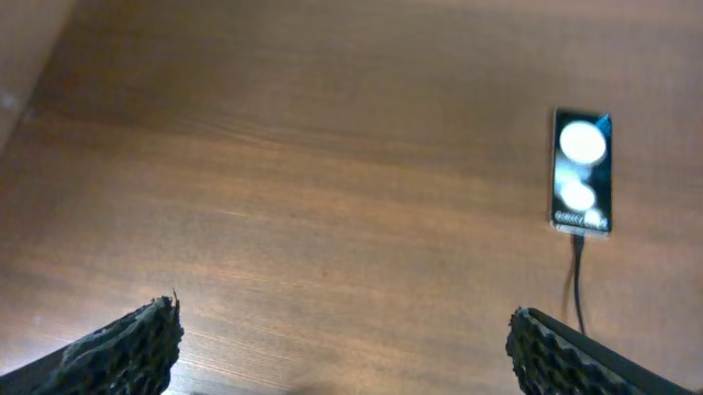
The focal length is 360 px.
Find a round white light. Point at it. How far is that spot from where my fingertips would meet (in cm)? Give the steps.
Where the fingertips would meet: at (349, 324), depth: about 9.5 cm
Round white light: at (582, 140), depth: about 45.9 cm
Ahead = object depth - fingertip depth = 45.9 - 9.5 = 36.4 cm
Right of the fingertips: about 29.9 cm
Down from the fingertips: about -10.9 cm
Total distance = sqrt(ahead^2 + right^2 + down^2) = sqrt(36.4^2 + 29.9^2 + (-10.9)^2) = 48.4 cm
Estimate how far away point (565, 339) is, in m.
0.077
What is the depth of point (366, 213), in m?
0.450
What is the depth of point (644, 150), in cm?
45.7
